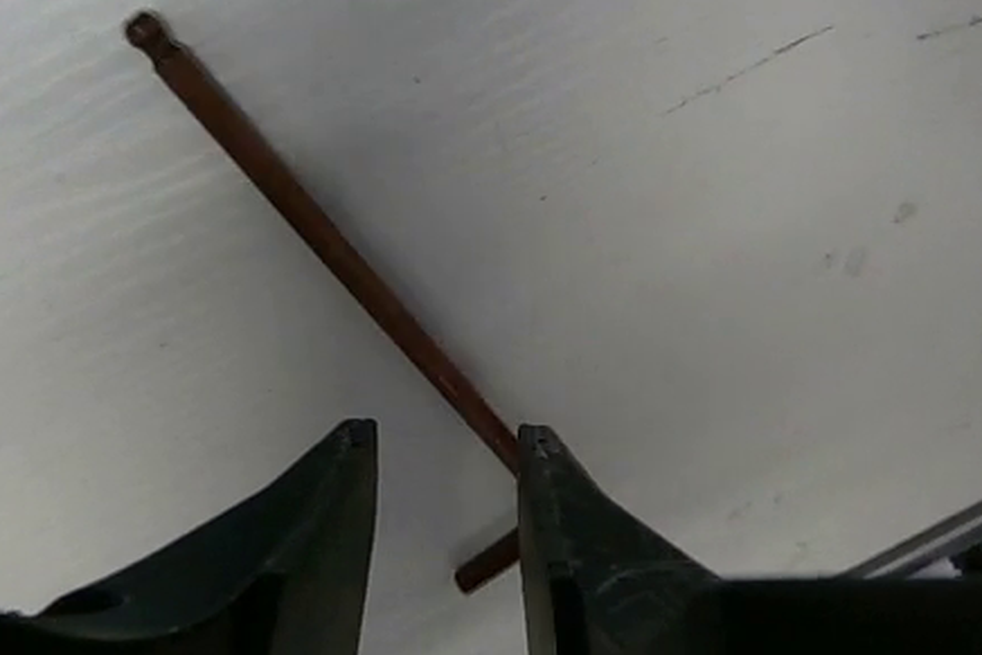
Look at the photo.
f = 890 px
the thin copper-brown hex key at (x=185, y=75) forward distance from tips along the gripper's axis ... 0.05 m
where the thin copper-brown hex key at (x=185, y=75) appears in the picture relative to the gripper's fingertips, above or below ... above
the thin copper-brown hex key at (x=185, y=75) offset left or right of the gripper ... 0.04 m left
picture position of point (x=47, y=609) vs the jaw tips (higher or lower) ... lower
